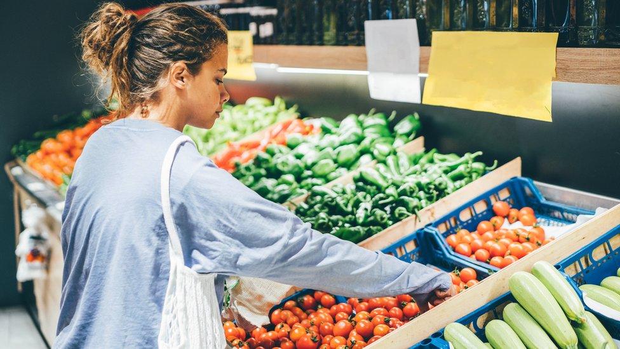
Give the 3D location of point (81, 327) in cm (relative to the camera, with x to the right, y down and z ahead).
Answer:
(-63, 42, 161)

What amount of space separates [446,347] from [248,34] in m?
2.65

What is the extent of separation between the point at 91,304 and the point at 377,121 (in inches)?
103

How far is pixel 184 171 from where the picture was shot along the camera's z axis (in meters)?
1.50

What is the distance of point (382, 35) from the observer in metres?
2.81

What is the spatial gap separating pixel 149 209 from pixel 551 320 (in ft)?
4.08

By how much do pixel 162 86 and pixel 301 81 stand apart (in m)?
3.26

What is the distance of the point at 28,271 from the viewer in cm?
456

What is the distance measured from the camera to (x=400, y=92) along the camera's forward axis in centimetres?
288

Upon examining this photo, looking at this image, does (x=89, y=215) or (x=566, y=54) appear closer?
(x=89, y=215)

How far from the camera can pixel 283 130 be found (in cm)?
462

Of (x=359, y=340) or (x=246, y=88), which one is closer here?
(x=359, y=340)

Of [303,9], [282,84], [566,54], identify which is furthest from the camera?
[282,84]

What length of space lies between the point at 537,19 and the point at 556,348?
4.21 ft

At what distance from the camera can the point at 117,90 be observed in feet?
5.80

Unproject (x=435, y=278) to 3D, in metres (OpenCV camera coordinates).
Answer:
(0.40, 0.33, 1.86)

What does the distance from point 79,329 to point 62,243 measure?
12.0 inches

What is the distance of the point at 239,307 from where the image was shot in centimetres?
222

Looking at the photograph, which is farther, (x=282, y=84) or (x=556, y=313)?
(x=282, y=84)

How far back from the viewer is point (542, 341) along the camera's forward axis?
1.79 metres

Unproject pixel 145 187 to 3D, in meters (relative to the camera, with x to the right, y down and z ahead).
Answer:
(-0.43, 0.03, 1.51)

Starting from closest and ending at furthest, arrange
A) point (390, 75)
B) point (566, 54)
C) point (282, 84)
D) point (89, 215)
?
point (89, 215), point (566, 54), point (390, 75), point (282, 84)

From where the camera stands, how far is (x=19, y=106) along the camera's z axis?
19.3 feet
